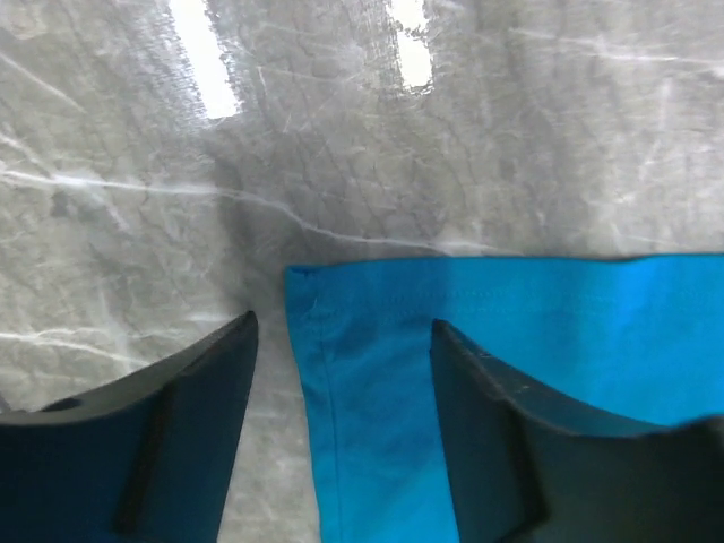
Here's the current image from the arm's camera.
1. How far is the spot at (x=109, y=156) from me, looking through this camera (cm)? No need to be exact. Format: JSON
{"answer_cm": 13}
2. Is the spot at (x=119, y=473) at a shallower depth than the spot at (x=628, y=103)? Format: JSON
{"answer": true}
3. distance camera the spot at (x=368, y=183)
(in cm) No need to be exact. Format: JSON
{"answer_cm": 14}
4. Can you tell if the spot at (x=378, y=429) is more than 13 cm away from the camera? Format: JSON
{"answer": true}
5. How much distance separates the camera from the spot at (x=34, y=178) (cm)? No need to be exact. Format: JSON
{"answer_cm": 13}
